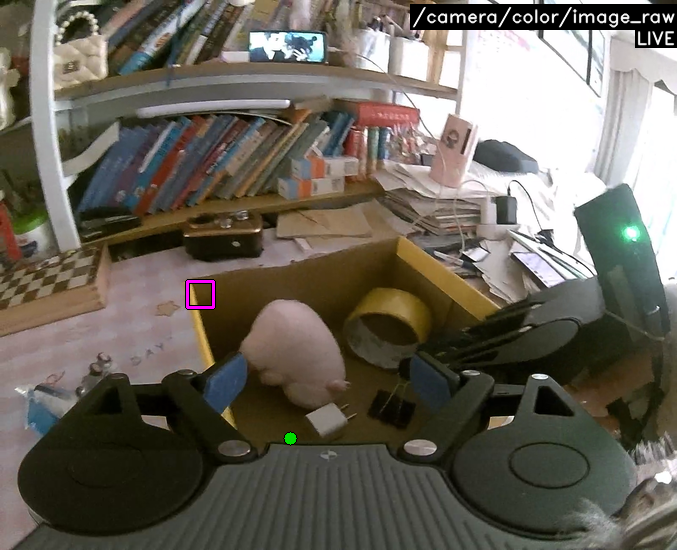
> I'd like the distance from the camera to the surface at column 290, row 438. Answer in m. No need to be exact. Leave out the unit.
0.26
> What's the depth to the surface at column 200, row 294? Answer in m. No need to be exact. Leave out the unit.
0.27
